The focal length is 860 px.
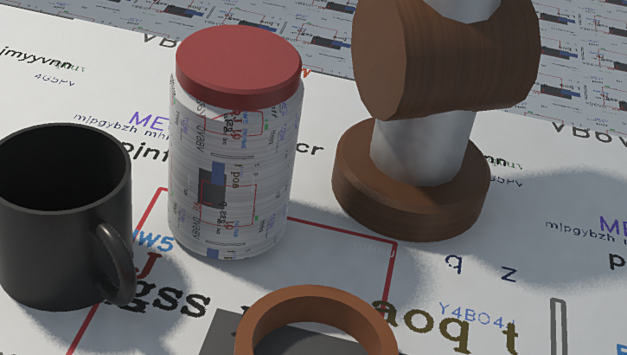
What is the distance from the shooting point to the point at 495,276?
0.591 meters

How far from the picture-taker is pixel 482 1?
523 mm

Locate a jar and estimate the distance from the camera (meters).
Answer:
(233, 139), 0.500 meters

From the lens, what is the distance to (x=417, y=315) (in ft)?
1.818

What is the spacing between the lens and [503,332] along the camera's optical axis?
1.811ft

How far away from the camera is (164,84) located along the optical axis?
2.359 feet

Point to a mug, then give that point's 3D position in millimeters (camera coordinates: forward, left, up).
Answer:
(62, 241), at (484, 142, -36)

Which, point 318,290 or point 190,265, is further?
point 190,265

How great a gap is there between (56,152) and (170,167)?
73mm

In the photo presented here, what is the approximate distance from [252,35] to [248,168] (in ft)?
0.276

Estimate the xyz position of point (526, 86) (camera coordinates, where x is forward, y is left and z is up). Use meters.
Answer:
(0.555, -0.138, 0.059)

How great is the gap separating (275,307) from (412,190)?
14.0 cm

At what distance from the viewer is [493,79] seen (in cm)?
54.0

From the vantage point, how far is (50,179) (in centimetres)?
55.6

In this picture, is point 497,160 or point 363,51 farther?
point 497,160

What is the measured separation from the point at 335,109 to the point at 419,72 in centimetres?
20.8

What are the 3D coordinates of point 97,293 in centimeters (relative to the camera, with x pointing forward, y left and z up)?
(52.3, 13.2, -7.1)

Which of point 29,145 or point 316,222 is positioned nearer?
point 29,145

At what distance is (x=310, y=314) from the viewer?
0.534 m
